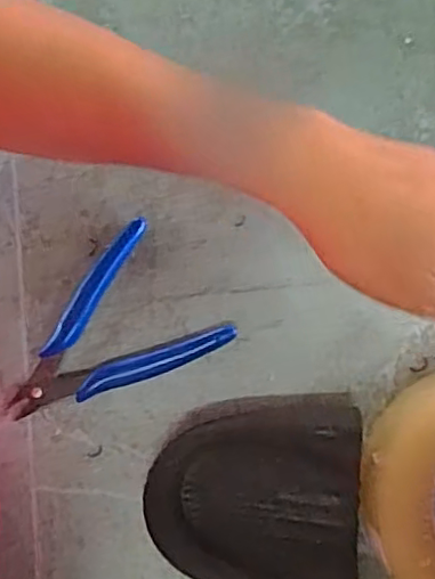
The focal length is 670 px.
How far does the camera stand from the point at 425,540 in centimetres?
31.1

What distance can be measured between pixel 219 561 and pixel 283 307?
13.3 cm

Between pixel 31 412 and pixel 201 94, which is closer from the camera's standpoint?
pixel 201 94

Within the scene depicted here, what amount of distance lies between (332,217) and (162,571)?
224 millimetres

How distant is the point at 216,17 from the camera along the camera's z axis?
0.406 metres

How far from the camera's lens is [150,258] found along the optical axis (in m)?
0.383

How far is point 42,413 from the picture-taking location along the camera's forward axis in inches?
14.68

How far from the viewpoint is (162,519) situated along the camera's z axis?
0.348m

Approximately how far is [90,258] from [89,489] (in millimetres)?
125

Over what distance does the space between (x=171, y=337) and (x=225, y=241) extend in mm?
62

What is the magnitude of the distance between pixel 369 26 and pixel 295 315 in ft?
0.607

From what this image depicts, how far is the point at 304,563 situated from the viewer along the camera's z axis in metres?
0.335

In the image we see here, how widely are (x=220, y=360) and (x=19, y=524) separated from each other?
0.442 ft

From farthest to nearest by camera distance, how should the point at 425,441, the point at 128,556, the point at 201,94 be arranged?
the point at 128,556 > the point at 425,441 > the point at 201,94

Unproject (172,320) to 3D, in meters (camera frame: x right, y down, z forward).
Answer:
(-0.025, 0.017, 0.380)

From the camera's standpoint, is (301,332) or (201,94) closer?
(201,94)

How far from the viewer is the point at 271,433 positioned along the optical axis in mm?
343

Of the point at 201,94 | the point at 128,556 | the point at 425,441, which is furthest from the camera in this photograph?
the point at 128,556

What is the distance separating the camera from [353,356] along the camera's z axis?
14.71 inches

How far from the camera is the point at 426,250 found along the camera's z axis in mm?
222

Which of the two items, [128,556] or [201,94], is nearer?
[201,94]

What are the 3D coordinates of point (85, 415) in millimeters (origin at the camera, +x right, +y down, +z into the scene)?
(-71, 68, 373)

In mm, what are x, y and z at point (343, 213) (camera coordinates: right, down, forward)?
(44, -26, 231)
